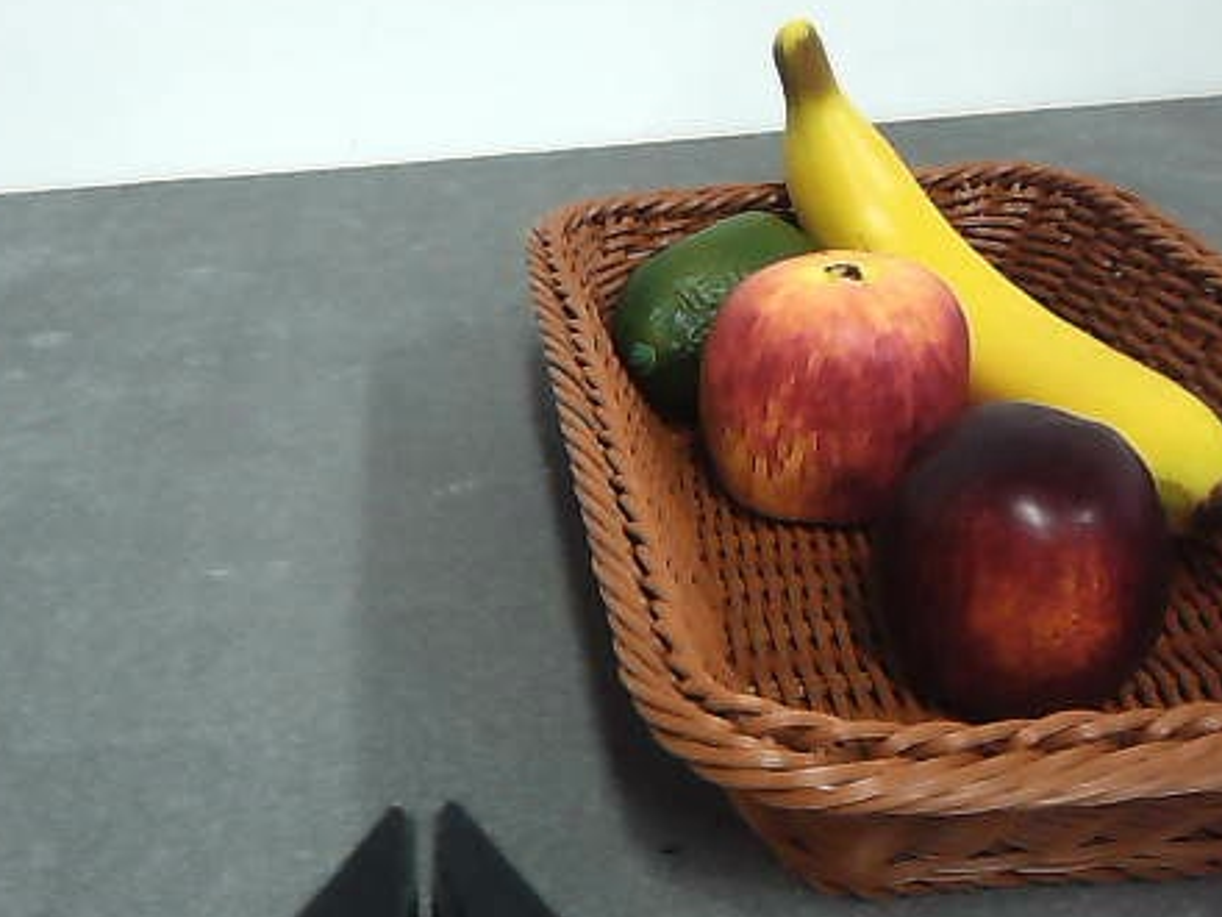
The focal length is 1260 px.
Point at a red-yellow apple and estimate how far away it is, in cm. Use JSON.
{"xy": [834, 365], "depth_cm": 31.6}
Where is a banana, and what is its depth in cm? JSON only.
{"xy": [854, 190], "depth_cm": 39.3}
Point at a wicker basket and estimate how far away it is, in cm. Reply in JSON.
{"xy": [748, 637], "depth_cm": 31.4}
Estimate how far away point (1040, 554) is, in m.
0.256
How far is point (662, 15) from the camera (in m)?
0.662
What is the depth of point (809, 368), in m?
0.318
